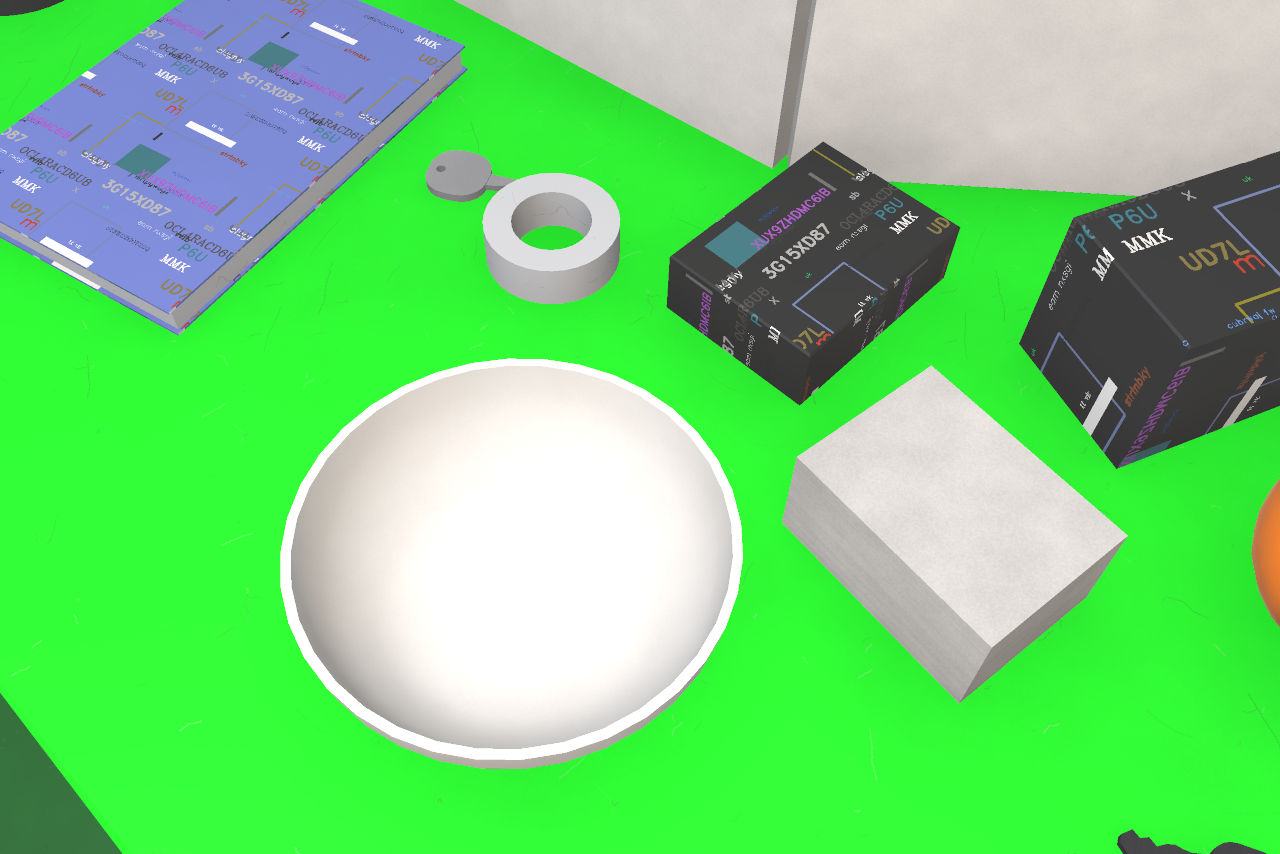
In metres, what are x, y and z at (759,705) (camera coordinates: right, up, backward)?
(0.038, -0.089, -0.392)

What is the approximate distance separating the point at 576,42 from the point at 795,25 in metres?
0.125

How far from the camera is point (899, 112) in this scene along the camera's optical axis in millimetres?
498

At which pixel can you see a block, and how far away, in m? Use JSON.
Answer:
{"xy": [947, 530], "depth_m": 0.383}

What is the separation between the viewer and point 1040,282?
50.0 cm

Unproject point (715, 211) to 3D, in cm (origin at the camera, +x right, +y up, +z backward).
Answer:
(3.2, 9.1, -52.0)

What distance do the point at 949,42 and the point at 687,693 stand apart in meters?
0.265

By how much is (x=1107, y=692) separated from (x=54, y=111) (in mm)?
475

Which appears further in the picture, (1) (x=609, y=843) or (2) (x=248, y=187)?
(2) (x=248, y=187)

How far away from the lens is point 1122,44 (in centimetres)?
46.6

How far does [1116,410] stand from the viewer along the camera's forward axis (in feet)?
1.430

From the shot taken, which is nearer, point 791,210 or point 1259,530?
point 1259,530

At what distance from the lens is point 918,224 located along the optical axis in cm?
47.5

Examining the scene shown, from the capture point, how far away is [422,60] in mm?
552

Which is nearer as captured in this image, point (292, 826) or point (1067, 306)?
point (292, 826)

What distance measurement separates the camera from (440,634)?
0.399m

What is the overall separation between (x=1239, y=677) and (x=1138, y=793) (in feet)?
0.188

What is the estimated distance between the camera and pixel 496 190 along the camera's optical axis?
1.715 ft
